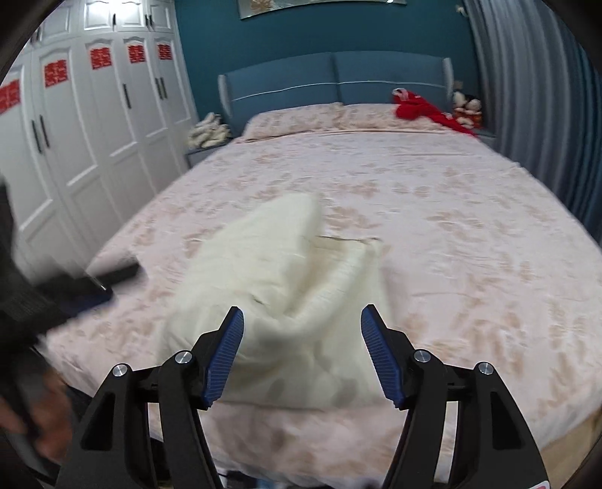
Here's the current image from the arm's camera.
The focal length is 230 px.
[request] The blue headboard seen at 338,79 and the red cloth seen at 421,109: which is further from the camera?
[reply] the blue headboard
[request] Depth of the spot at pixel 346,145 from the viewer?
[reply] 101.3 cm
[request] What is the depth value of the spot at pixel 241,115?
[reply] 165.1 cm
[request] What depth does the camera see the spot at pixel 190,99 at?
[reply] 177.1 cm
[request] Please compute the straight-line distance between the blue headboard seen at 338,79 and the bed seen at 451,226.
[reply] 162.0 cm
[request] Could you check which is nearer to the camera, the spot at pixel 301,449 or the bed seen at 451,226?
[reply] the spot at pixel 301,449
